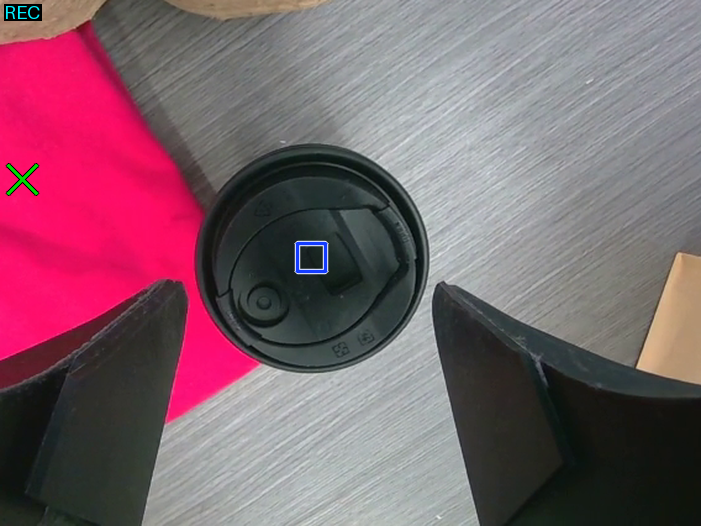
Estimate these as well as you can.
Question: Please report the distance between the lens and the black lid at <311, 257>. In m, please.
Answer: 0.168

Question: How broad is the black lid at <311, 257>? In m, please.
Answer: 0.082

